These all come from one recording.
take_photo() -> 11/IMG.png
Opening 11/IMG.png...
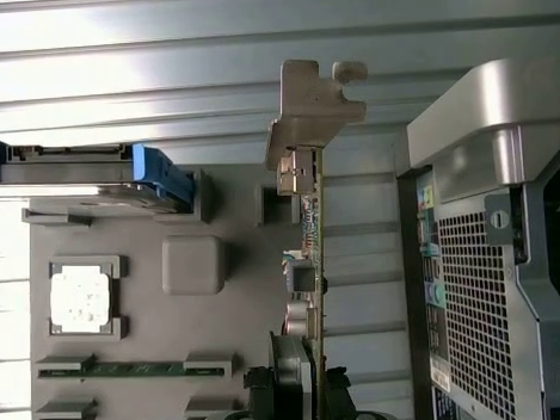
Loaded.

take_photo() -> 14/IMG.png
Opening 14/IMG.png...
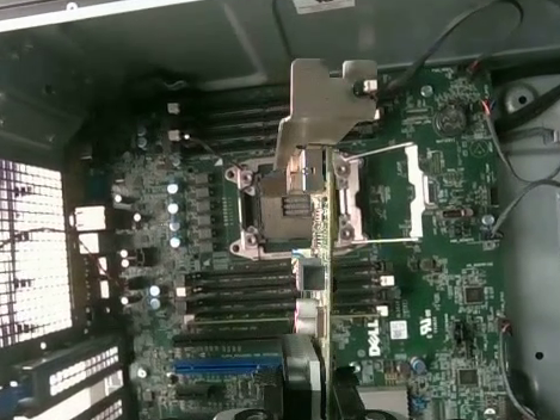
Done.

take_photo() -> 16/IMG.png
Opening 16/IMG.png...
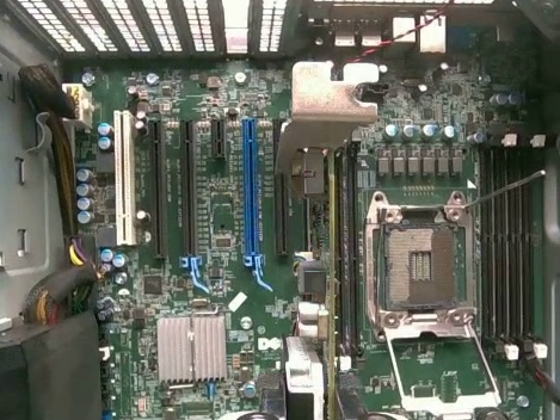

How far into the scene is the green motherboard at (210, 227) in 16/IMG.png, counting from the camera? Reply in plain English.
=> The depth is 315 mm.
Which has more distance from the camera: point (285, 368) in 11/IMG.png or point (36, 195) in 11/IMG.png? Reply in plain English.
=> Point (36, 195) in 11/IMG.png is the farther one.
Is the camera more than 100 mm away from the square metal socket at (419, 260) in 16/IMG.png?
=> yep
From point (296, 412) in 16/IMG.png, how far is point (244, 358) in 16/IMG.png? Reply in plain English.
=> I get 189 mm.
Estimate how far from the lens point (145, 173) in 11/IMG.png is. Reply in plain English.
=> 212 mm, roughly.
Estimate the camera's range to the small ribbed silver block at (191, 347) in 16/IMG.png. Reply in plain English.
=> 304 mm.
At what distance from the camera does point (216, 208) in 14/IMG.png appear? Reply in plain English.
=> About 359 mm.
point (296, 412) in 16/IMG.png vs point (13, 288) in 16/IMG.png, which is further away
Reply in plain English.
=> Farther: point (13, 288) in 16/IMG.png
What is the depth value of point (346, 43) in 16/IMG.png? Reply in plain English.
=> Somewhere near 314 mm.
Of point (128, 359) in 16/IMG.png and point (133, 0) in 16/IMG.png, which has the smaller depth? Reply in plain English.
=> Point (133, 0) in 16/IMG.png, it seems.
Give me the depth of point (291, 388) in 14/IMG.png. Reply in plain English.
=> 134 mm from the camera.
